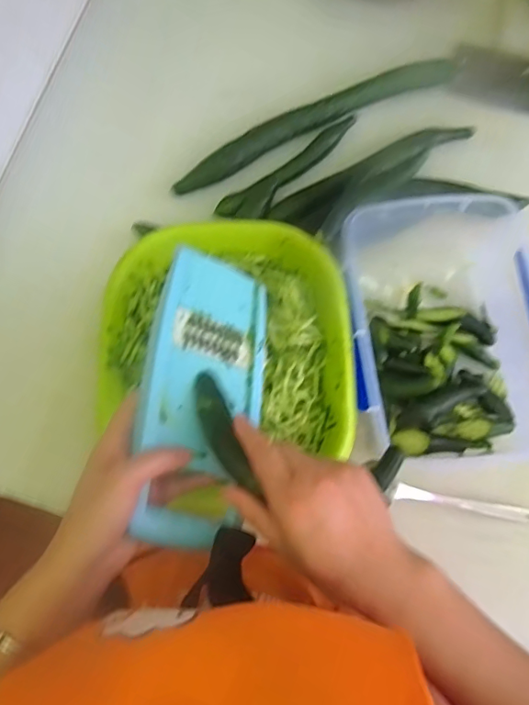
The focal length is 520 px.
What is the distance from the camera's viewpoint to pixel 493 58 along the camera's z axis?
76.5 centimetres

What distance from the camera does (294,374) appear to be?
0.560 m

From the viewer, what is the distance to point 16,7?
0.659 meters

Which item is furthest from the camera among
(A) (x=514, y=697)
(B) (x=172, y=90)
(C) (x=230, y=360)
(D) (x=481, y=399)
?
(B) (x=172, y=90)

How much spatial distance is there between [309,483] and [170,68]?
785 millimetres

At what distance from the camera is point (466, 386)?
659 millimetres

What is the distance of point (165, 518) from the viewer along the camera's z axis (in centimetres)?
40.5

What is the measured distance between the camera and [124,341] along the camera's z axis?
1.881 ft

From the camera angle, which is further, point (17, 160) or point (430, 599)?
point (17, 160)

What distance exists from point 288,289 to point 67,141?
480 mm

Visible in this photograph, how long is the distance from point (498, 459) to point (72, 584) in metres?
0.517

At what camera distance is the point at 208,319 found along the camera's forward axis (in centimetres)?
49.3

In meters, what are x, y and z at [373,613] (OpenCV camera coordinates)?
(0.072, 0.173, 0.347)

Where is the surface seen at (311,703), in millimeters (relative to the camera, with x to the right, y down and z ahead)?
(21, 154, 229)

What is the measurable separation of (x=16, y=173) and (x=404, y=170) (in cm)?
55.6

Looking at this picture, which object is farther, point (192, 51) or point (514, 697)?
point (192, 51)

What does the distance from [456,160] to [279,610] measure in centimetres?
67.6

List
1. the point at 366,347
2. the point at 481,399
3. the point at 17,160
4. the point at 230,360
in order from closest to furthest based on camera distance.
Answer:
the point at 230,360
the point at 366,347
the point at 481,399
the point at 17,160

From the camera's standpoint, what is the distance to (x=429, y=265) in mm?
688

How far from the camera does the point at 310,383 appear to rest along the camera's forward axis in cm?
58.3

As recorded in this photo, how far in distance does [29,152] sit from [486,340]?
703mm

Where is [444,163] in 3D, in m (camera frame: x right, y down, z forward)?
(0.252, -0.264, 0.733)

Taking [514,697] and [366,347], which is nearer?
[514,697]
